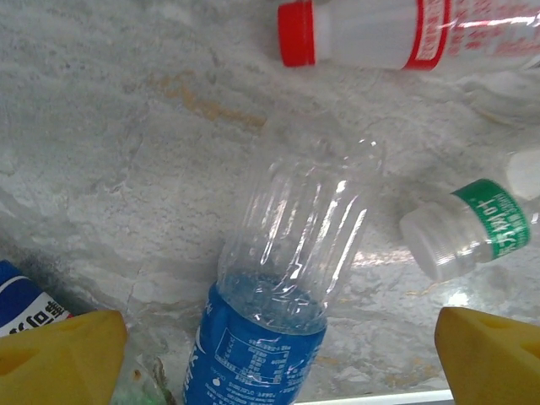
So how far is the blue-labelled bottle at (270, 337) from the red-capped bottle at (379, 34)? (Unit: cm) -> 14.6 centimetres
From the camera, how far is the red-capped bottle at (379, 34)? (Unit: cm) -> 14.9 centimetres
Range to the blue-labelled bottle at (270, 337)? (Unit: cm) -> 15.1 centimetres
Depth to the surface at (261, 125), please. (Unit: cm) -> 19.2 centimetres
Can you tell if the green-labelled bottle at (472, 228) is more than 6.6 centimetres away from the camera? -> yes
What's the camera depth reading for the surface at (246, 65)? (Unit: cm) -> 18.5 centimetres
